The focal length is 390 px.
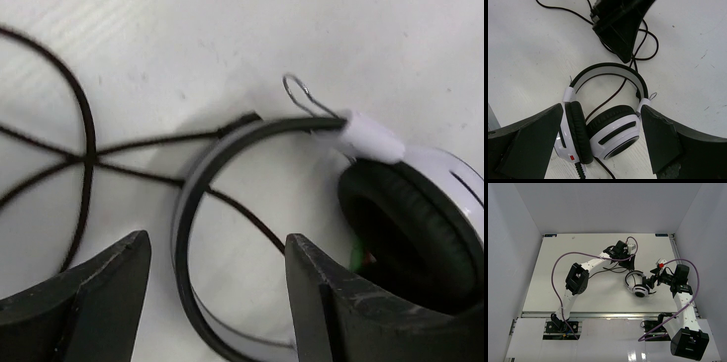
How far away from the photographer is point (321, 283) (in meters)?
0.091

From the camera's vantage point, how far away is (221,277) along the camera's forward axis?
234 mm

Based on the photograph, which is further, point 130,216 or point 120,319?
point 130,216

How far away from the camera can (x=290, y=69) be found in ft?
0.772

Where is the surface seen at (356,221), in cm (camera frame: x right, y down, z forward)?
(7.2, 2.6, 24.7)

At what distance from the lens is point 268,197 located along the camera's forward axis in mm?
241

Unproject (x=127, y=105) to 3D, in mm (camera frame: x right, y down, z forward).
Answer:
(-57, -38, 193)

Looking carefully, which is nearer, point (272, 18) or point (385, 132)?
point (385, 132)

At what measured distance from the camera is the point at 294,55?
9.27 inches

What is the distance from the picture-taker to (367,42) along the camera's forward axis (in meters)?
0.261

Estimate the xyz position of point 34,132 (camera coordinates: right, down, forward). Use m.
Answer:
(-0.095, -0.022, 0.175)

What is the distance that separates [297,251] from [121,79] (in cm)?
12.6

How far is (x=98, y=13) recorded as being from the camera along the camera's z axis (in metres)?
0.181

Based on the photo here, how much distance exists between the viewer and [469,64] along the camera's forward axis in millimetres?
313

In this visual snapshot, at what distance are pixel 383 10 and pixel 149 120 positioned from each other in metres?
0.175

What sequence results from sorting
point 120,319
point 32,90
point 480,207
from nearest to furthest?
point 120,319 < point 32,90 < point 480,207

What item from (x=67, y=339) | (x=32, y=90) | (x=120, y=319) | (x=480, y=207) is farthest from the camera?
(x=480, y=207)

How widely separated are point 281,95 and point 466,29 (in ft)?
0.578

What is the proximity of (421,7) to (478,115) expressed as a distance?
4.30 inches

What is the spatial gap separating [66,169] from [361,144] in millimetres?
146

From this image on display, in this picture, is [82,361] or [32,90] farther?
[32,90]

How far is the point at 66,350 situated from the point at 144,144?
137mm

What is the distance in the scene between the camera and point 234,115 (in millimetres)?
222
